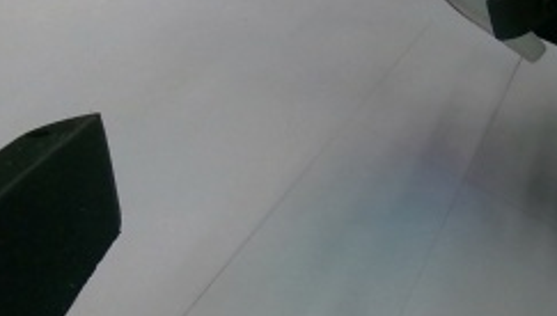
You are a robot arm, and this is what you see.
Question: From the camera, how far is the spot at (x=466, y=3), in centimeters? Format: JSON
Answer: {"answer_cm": 20.1}

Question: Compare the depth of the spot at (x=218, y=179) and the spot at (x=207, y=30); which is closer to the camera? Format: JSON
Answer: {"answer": "spot at (x=218, y=179)"}

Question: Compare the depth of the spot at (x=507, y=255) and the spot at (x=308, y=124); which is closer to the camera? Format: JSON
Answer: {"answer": "spot at (x=507, y=255)"}

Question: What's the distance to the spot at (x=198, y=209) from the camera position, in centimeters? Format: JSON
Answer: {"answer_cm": 28.9}

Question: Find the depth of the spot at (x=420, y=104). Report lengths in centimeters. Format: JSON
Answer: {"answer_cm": 38.7}

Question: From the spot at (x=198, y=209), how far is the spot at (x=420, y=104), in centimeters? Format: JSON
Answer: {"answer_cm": 20.0}

